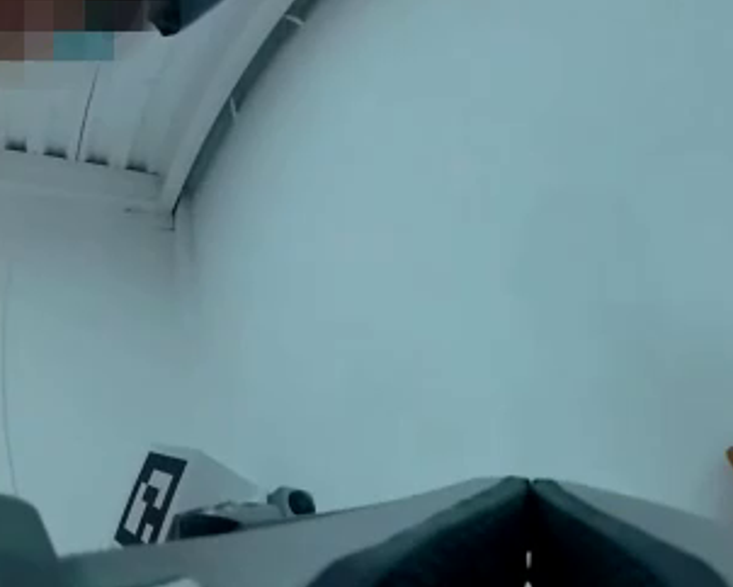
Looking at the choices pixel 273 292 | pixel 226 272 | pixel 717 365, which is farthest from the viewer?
pixel 226 272

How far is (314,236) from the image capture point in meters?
1.24

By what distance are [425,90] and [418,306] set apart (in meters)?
0.57

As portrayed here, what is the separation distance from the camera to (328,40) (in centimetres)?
134.1

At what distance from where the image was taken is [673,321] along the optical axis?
438 mm

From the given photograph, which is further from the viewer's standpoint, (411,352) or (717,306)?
(411,352)

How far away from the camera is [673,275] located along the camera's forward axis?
0.44 meters

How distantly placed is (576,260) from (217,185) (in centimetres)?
192.4

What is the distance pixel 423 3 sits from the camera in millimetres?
964

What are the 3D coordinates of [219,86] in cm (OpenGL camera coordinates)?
(-76.9, 96.8, -175.2)

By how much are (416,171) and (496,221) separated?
0.29m

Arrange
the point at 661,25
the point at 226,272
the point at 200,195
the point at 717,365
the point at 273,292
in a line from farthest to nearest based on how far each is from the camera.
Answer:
the point at 200,195 → the point at 226,272 → the point at 273,292 → the point at 661,25 → the point at 717,365

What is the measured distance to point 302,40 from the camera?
151.7cm

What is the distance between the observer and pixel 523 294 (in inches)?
26.20

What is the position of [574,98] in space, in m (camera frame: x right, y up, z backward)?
(0.376, 0.402, -0.592)

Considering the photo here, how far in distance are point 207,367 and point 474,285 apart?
5.454 ft

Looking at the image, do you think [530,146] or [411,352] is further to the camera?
[411,352]

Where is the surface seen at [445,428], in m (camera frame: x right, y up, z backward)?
(0.165, -0.311, -0.808)

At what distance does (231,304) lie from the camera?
1735mm

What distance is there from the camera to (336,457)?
1.14 meters

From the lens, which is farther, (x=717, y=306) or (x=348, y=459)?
(x=348, y=459)

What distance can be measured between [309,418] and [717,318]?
3.878 feet

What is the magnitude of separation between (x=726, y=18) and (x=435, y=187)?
2.380 ft
